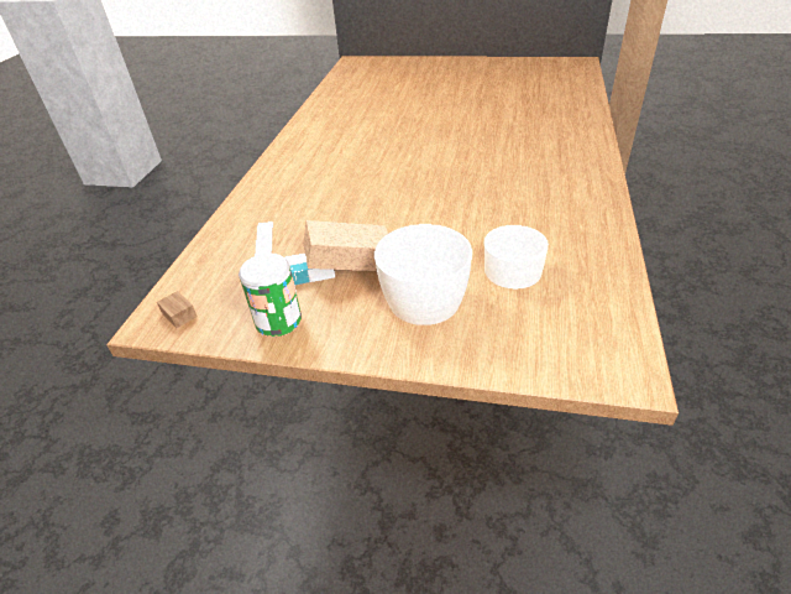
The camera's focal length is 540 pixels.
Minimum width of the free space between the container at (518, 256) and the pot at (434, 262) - 46 millimeters
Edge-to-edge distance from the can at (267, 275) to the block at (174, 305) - 102 millimeters
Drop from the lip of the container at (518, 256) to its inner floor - 53 millimeters
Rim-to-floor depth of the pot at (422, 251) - 93 millimeters
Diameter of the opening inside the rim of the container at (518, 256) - 94 millimeters
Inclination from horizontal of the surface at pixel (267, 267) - 0 degrees
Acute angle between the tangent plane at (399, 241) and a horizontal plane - 87 degrees
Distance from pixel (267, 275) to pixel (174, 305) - 199 millimeters
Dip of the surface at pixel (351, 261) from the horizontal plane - 90 degrees
